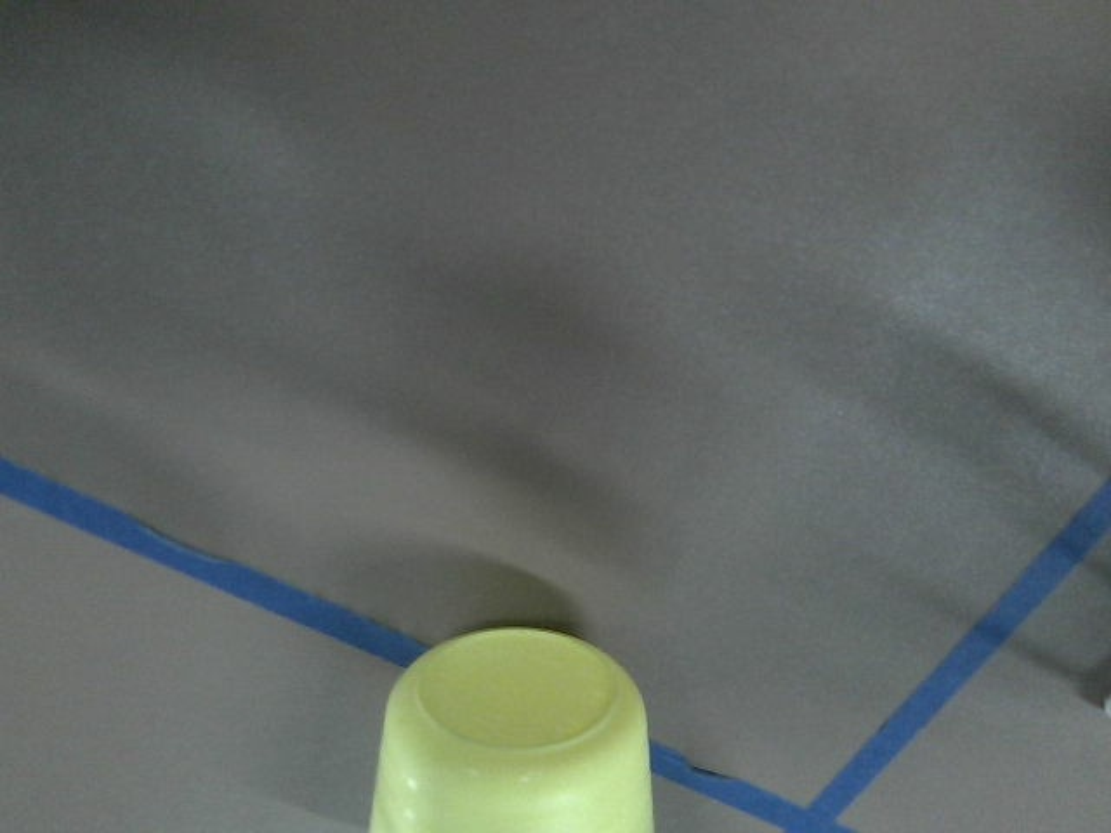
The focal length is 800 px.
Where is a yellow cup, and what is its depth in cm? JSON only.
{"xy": [514, 733], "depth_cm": 16.6}
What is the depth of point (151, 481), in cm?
18.9
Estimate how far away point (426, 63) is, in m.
0.155
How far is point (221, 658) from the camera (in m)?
0.209
